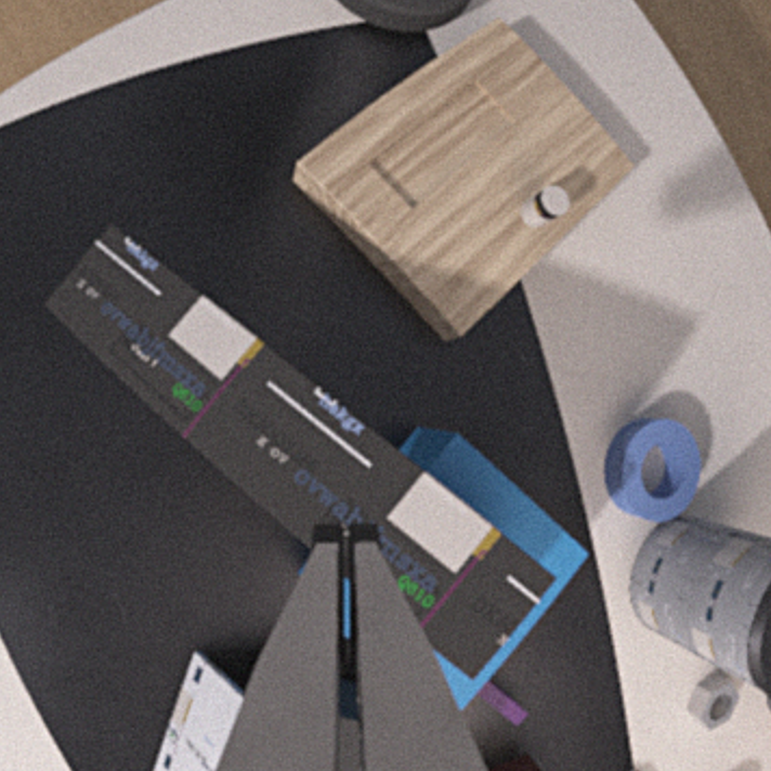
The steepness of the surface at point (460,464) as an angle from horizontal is 0°.
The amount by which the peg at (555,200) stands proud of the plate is 0.023 m.
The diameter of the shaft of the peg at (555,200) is 0.015 m.
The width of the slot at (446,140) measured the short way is 0.030 m.
